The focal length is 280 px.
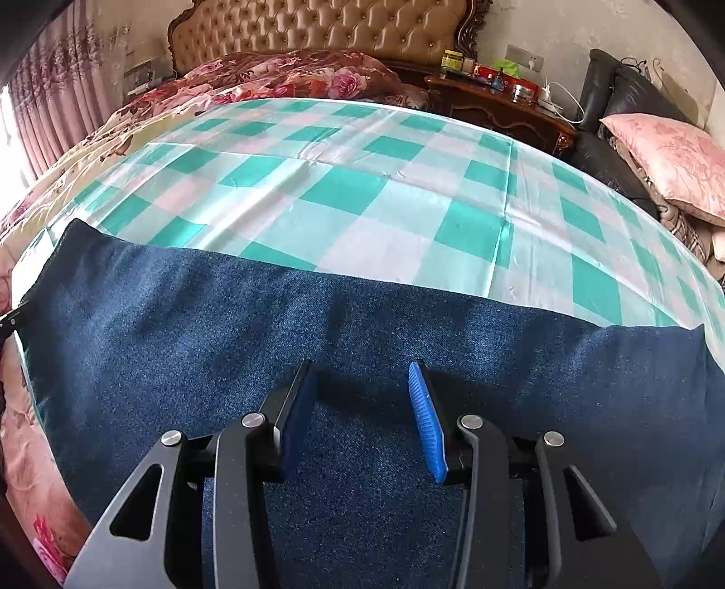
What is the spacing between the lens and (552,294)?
161 mm

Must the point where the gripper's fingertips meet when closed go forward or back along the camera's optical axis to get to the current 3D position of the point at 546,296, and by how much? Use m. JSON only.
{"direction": "forward", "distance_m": 0.031}

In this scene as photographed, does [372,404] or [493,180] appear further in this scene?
[493,180]

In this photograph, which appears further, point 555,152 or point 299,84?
point 555,152

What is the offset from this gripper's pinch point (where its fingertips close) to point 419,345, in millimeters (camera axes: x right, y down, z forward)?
(26, -15, 3)

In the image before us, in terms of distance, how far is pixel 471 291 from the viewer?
161 mm

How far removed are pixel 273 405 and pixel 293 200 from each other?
0.584 feet

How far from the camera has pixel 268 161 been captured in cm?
26.3

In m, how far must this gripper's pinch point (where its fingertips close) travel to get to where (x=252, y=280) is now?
0.081

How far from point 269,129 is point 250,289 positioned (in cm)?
30.9

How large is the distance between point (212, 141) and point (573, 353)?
0.465 m

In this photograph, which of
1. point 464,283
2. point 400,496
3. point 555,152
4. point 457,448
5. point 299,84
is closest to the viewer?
point 457,448

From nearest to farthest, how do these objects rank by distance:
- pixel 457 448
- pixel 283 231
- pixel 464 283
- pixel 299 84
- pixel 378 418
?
pixel 457 448
pixel 378 418
pixel 464 283
pixel 283 231
pixel 299 84

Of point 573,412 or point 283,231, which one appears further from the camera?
point 283,231

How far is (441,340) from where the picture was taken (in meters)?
0.133

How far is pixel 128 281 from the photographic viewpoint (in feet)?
0.511

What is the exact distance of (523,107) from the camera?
0.665 metres

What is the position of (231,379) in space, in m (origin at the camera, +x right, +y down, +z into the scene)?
(-0.065, 0.039, 0.122)

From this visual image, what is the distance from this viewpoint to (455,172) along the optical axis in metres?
0.251

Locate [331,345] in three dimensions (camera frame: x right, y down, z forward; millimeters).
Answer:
(-15, 22, 131)

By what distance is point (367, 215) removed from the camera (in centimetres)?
20.3

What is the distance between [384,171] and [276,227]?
118mm

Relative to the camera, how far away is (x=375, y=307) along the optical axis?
0.457 ft

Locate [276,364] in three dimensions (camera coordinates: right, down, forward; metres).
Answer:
(-0.041, 0.030, 0.126)

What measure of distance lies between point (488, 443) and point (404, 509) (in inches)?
2.15

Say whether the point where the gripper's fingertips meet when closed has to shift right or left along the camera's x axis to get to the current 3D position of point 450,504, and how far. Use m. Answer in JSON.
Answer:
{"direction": "right", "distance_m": 0.034}
